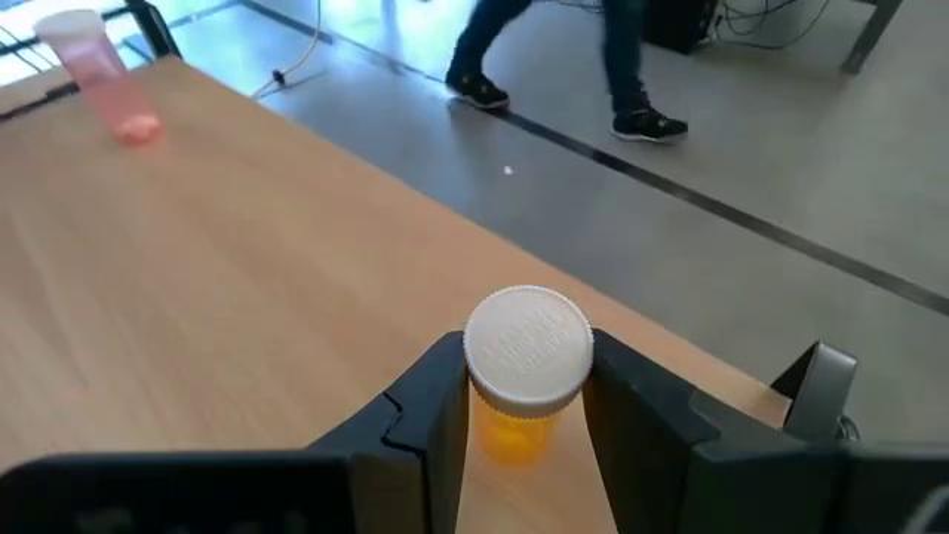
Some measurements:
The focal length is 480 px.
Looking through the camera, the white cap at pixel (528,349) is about 9.3 centimetres away.
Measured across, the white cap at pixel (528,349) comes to 2.5 centimetres.
